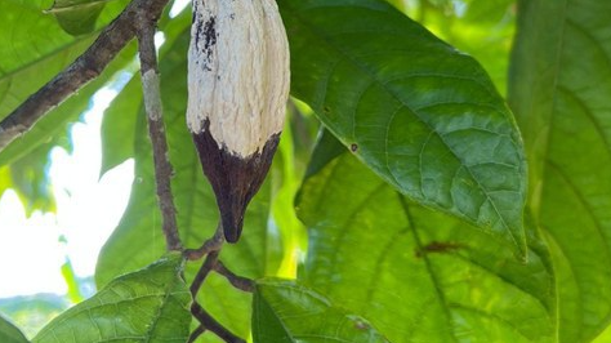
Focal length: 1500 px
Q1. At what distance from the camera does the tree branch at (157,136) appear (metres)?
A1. 0.767 m

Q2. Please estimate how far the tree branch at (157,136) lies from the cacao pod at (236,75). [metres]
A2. 0.088 m

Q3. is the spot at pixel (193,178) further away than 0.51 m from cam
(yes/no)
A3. Yes

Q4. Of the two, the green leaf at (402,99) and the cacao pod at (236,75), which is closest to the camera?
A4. The cacao pod

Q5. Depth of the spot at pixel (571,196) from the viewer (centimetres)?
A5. 97.9 cm

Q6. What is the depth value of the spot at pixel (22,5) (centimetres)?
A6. 95.5 cm

